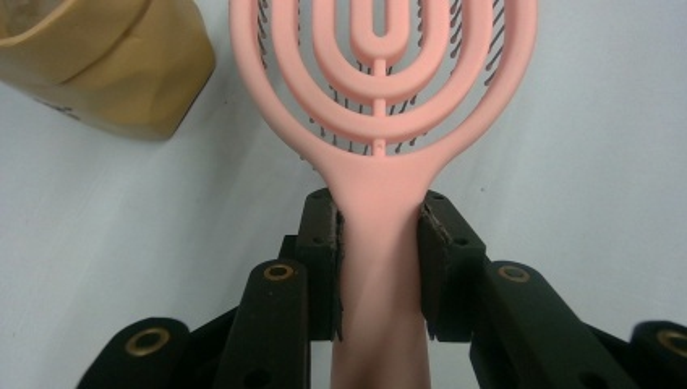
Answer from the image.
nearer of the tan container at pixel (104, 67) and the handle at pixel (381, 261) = handle
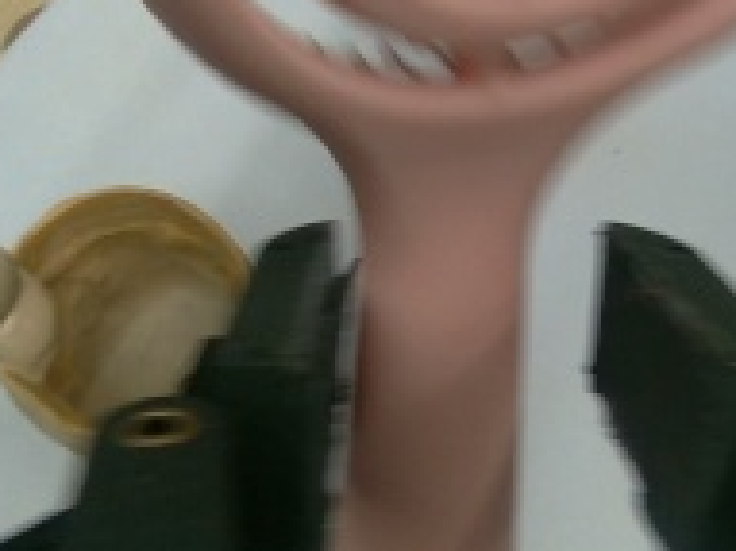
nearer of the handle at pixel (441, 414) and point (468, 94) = point (468, 94)
